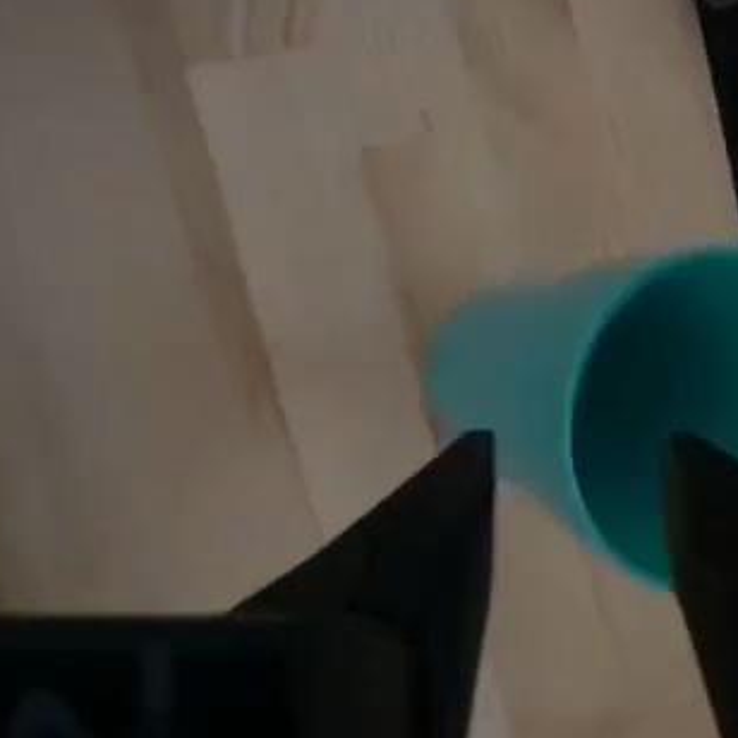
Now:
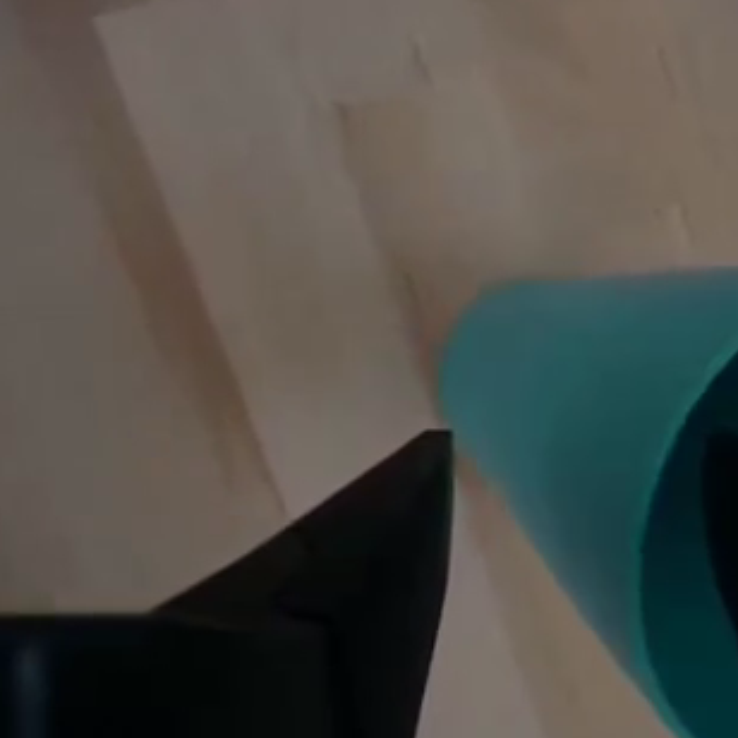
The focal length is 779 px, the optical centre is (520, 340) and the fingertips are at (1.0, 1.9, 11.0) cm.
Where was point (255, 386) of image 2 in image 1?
[284, 374]
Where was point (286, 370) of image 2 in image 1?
[311, 361]
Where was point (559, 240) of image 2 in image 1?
[525, 260]
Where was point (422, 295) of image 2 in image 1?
[418, 300]
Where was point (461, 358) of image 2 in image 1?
[447, 347]
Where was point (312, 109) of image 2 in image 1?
[347, 151]
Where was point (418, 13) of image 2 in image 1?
[428, 83]
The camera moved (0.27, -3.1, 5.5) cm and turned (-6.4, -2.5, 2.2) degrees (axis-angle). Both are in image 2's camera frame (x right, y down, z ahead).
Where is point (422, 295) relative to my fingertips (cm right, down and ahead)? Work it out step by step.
Match in image 1: (418, 300)
Lens distortion: small
Corrected for the turn = (418, 300) rotated by (6.4, 2.5, -2.2) degrees = (448, 216)
Shift in y = 216 - 295 = -79 px
Pixels from centre = 216 - 340 = -124 px
Depth = (focal length × move down - pixels from centre × move ahead) / shift = (779 × (-3.1) - (-124) × 5.5) / (-79) = (-2414.9 - (-682)) / (-79) = -1732.9 / (-79) = 21.9 cm
Right of the camera = (x - centre x) × depth / focal length = (422 - 520) × 21.9 / 779 = -2.8 cm
Down from the camera = (y - centre y) × depth / focal length = (295 - 340) × 21.9 / 779 = -1.3 cm
Offset = (right, down, depth) - fingertips = (-2.8, -1.3, 21.9) - (1.0, 1.9, 11.0) = (-3.8, -3.2, 10.9) cm
Would closing now pinch that exact spot? no
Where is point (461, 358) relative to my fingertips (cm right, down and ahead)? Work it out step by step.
Match in image 1: (447, 347)
Lens distortion: small
Corrected for the turn = (447, 347) rotated by (6.4, 2.5, -2.2) degrees = (480, 262)
Shift in y = 262 - 358 = -96 px
Pixels from centre = 262 - 340 = -78 px
Depth = (focal length × move down - pixels from centre × move ahead) / shift = (779 × (-3.1) - (-78) × 5.5) / (-96) = (-2414.9 - (-429)) / (-96) = -1985.9 / (-96) = 20.7 cm
Right of the camera = (x - centre x) × depth / focal length = (461 - 520) × 20.7 / 779 = -1.6 cm
Down from the camera = (y - centre y) × depth / focal length = (358 - 340) × 20.7 / 779 = 0.5 cm
Offset = (right, down, depth) - fingertips = (-1.6, 0.5, 20.7) - (1.0, 1.9, 11.0) = (-2.6, -1.4, 9.7) cm
Would closing now pinch that exact spot? no
